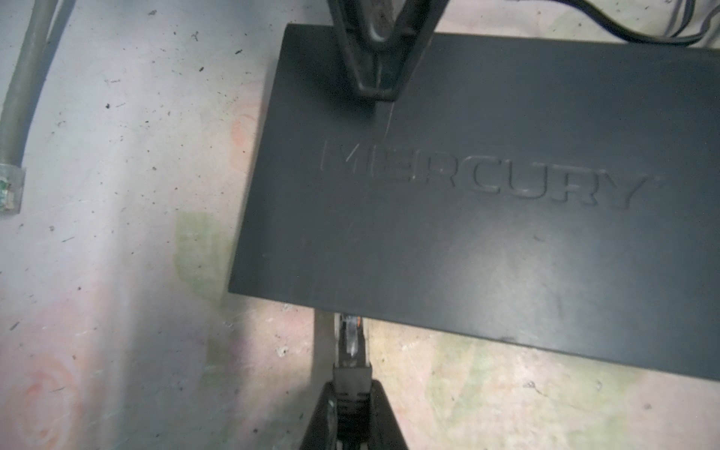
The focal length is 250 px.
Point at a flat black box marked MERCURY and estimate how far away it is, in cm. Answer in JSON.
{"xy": [486, 202], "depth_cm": 9.7}
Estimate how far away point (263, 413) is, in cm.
10.2
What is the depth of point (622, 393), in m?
0.095
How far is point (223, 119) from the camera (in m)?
0.128
